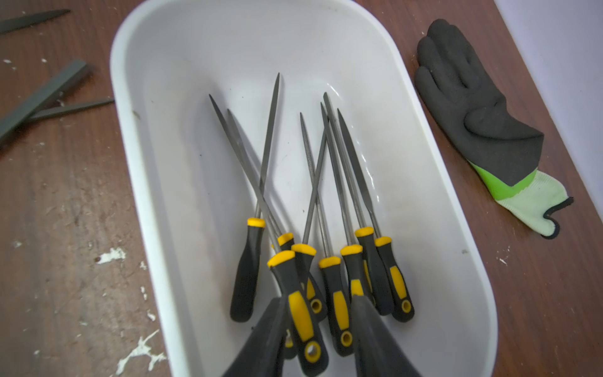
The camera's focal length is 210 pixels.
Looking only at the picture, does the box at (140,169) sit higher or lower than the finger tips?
higher
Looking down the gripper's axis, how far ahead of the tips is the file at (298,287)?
2.9 cm
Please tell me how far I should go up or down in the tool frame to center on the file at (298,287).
down 2.1 cm
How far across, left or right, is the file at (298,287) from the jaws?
left 0.7 cm
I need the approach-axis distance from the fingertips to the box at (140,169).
2.2 cm
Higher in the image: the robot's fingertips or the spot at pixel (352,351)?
the robot's fingertips
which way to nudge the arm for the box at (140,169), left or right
left
